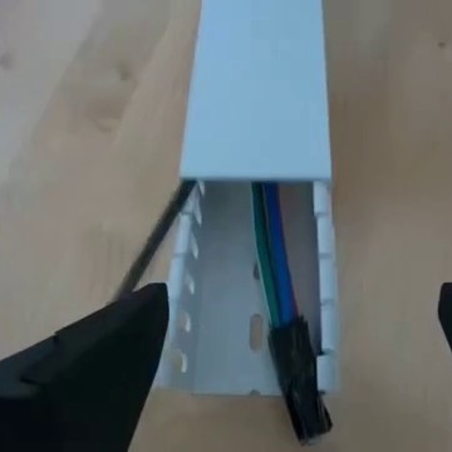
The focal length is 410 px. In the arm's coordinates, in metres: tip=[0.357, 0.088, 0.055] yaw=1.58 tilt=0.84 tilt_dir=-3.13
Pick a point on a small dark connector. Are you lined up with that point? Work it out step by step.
Small dark connector: at (300, 376)
Going straight down, the gripper lands at: (302, 339)
Offset right in the picture ≈ -0.001 m
Offset up in the picture ≈ -0.012 m
Picture right, in the arm's axes = (cos(yaw), sin(yaw)) = (cos(1.58), sin(1.58)) = (-0.009, 1.000)
Picture up, in the arm's axes = (-sin(yaw), cos(yaw)) = (-1.000, -0.009)
Move = offset right × picture right + offset up × picture up = -0.001 × (-0.009, 1.000) + (-0.012) × (-1.000, -0.009) = (0.012, -0.001) m
New position = tip + move = (0.357, 0.088) + (0.012, -0.001) = (0.369, 0.087) m
Length of the move = √(0.012² + (-0.001)²) = 0.012 m
Lined up (within 0.02 m)? 0.012 < 0.02, so yes
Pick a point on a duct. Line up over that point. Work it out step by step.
Duct: at (258, 113)
Going straight down, the gripper lands at: (302, 339)
Offset right in the picture ≈ -0.014 m
Offset up in the picture ≈ 0.070 m
Picture right, in the arm's axes = (cos(yaw), sin(yaw)) = (cos(1.58), sin(1.58)) = (-0.009, 1.000)
Picture up, in the arm's axes = (-sin(yaw), cos(yaw)) = (-1.000, -0.009)
Move = offset right × picture right + offset up × picture up = -0.014 × (-0.009, 1.000) + 0.070 × (-1.000, -0.009) = (-0.070, -0.015) m
New position = tip + move = (0.357, 0.088) + (-0.070, -0.015) = (0.287, 0.073) m
Length of the move = √((-0.070)² + (-0.015)²) = 0.072 m
Lined up before the move (within 0.02 m)? 0.072 ≥ 0.02, so no
